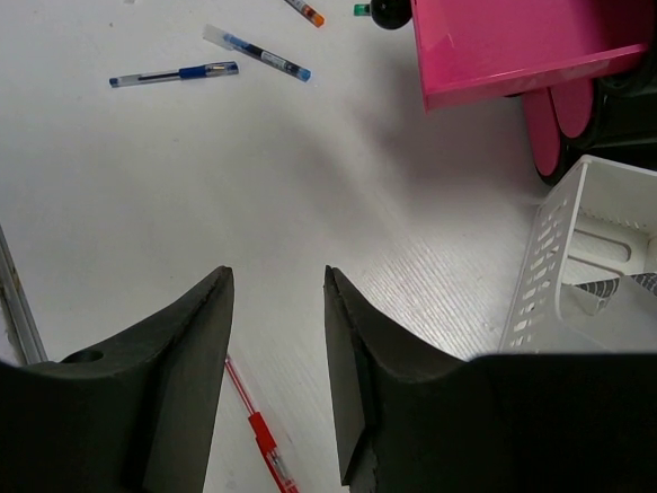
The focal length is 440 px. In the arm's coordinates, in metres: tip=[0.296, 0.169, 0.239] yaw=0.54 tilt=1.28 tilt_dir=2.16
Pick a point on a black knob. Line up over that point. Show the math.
Black knob: at (390, 2)
Where the gripper would land: (332, 355)
Offset right in the image ≈ 0.056 m
Offset up in the image ≈ 0.212 m
Image right, in the arm's axes = (cos(yaw), sin(yaw)) = (cos(0.54), sin(0.54)) = (0.858, 0.514)
Image up, in the arm's axes = (-sin(yaw), cos(yaw)) = (-0.514, 0.858)
Move = offset right * image right + offset up * image up = 0.056 * (0.858, 0.514) + 0.212 * (-0.514, 0.858) = (-0.061, 0.211) m
New position = tip + move = (0.296, 0.169) + (-0.061, 0.211) = (0.235, 0.380) m
Length of the move = sqrt((-0.061)^2 + 0.211^2) = 0.220 m
Lined up already (within 0.02 m)? 0.220 >= 0.02, so no
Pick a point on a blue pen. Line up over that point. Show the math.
Blue pen: at (214, 35)
Where the gripper would land: (332, 355)
Offset right in the image ≈ -0.123 m
Offset up in the image ≈ 0.347 m
Image right, in the arm's axes = (cos(yaw), sin(yaw)) = (cos(0.54), sin(0.54)) = (0.858, 0.514)
Image up, in the arm's axes = (-sin(yaw), cos(yaw)) = (-0.514, 0.858)
Move = offset right * image right + offset up * image up = -0.123 * (0.858, 0.514) + 0.347 * (-0.514, 0.858) = (-0.284, 0.235) m
New position = tip + move = (0.296, 0.169) + (-0.284, 0.235) = (0.012, 0.404) m
Length of the move = sqrt((-0.284)^2 + 0.235^2) = 0.369 m
Lined up already (within 0.02 m)? 0.369 >= 0.02, so no
